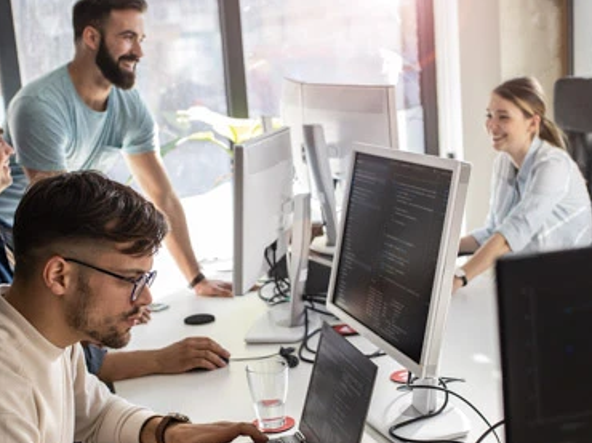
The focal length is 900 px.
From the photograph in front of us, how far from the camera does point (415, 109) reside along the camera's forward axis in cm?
465

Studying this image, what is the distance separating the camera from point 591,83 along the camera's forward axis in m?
3.11

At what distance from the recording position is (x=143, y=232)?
4.78ft

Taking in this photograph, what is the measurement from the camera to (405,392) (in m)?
1.80

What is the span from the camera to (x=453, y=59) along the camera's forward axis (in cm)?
445

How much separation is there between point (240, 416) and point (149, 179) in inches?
66.7

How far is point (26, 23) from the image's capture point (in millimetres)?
3957

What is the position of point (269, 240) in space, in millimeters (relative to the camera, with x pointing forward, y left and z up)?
(2427, 72, -53)

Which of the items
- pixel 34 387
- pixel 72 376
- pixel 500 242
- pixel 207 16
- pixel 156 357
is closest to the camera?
pixel 34 387

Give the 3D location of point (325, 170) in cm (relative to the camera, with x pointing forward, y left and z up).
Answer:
(250, -8, 14)

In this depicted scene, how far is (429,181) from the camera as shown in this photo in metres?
1.52

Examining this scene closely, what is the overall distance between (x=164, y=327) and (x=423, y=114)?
2498 mm

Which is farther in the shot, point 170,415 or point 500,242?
point 500,242

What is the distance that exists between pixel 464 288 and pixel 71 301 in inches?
59.1

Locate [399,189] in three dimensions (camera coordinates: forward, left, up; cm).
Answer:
(162, -19, 6)

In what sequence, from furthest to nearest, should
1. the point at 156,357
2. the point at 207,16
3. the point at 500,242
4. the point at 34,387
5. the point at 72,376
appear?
the point at 207,16 > the point at 500,242 > the point at 156,357 > the point at 72,376 > the point at 34,387

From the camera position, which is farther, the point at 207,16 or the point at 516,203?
the point at 207,16

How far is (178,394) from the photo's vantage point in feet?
6.29

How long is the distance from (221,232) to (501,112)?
1731 mm

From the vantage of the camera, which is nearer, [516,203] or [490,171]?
[516,203]

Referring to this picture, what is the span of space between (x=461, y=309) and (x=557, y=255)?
173cm

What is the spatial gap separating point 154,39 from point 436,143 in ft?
4.98

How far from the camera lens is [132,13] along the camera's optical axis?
3.14 metres
